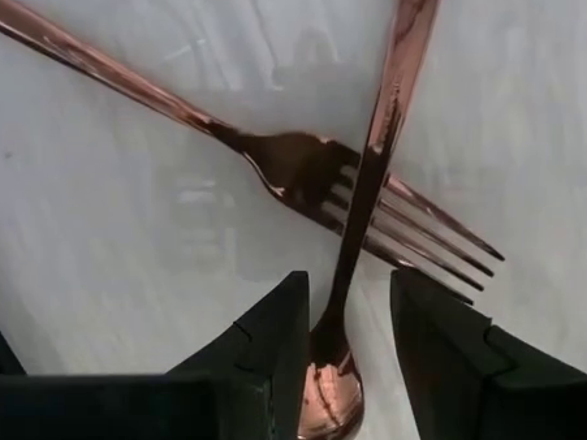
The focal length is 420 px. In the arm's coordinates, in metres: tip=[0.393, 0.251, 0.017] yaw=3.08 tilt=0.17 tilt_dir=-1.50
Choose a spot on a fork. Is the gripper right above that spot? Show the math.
Fork: at (292, 162)
Going straight down, the gripper lands at: (355, 272)
Offset right in the picture ≈ -0.018 m
Offset up in the picture ≈ 0.032 m
Picture right, in the arm's axes = (cos(yaw), sin(yaw)) = (cos(3.08), sin(3.08)) = (-0.998, 0.062)
Picture up, in the arm's axes = (-sin(yaw), cos(yaw)) = (-0.062, -0.998)
Move = offset right · picture right + offset up · picture up = -0.018 · (-0.998, 0.062) + 0.032 · (-0.062, -0.998) = (0.016, -0.033) m
New position = tip + move = (0.393, 0.251) + (0.016, -0.033) = (0.409, 0.218) m
Distance to move = √(0.016² + (-0.033)²) = 0.037 m
Lined up (within 0.02 m)? 0.037 ≥ 0.02, so no
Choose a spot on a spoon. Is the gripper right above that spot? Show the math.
Spoon: at (358, 212)
Going straight down, the gripper lands at: (355, 272)
Offset right in the picture ≈ 0.001 m
Offset up in the picture ≈ 0.018 m
Picture right, in the arm's axes = (cos(yaw), sin(yaw)) = (cos(3.08), sin(3.08)) = (-0.998, 0.062)
Picture up, in the arm's axes = (-sin(yaw), cos(yaw)) = (-0.062, -0.998)
Move = offset right · picture right + offset up · picture up = 0.001 · (-0.998, 0.062) + 0.018 · (-0.062, -0.998) = (-0.002, -0.018) m
New position = tip + move = (0.393, 0.251) + (-0.002, -0.018) = (0.391, 0.233) m
Distance to move = √((-0.002)² + (-0.018)²) = 0.018 m
Lined up (within 0.02 m)? 0.018 < 0.02, so yes
